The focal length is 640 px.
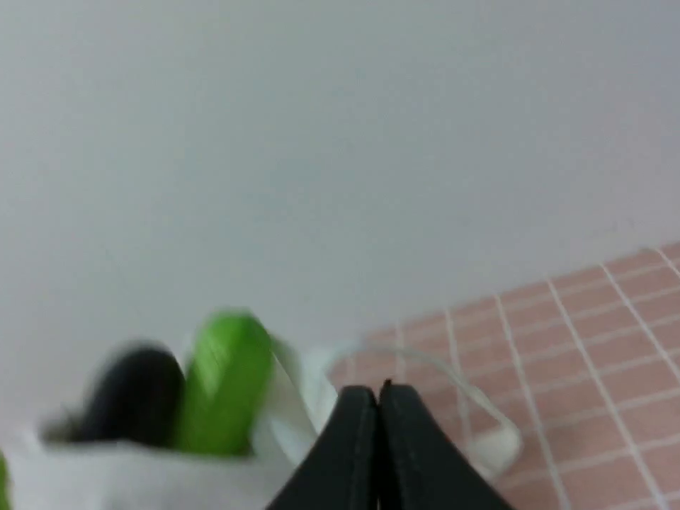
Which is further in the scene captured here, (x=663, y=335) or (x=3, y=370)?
(x=3, y=370)

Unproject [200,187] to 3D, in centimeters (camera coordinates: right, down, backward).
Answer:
(-11.6, -5.7, -53.9)

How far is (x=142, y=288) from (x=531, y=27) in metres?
0.391

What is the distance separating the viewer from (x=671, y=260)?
517 millimetres

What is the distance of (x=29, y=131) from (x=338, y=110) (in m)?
0.248

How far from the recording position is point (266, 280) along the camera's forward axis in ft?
1.902

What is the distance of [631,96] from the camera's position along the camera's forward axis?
0.487 metres

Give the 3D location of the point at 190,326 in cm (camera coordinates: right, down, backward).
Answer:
(-13.9, 6.7, -59.8)

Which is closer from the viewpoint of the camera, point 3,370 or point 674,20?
point 674,20

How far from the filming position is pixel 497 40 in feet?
1.539

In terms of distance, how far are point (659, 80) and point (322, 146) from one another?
10.18 inches

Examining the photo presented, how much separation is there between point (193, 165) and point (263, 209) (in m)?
0.068

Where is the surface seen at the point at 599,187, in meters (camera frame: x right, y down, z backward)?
(0.212, -0.055, -0.525)

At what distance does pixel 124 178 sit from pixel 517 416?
1.179ft

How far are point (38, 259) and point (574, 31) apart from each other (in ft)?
1.568

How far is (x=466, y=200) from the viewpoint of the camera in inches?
21.12

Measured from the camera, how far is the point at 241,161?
52.7 centimetres

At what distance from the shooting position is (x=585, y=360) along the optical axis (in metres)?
0.439

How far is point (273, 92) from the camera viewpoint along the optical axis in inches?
19.68

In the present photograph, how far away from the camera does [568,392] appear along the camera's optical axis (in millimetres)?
416
